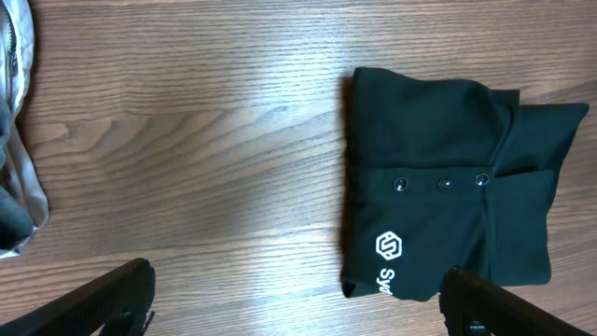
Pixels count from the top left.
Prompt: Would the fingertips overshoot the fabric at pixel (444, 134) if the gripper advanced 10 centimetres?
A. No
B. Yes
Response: A

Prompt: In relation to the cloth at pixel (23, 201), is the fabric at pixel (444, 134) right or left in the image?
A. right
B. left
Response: A

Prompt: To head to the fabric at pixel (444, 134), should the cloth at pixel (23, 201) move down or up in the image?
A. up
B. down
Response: A

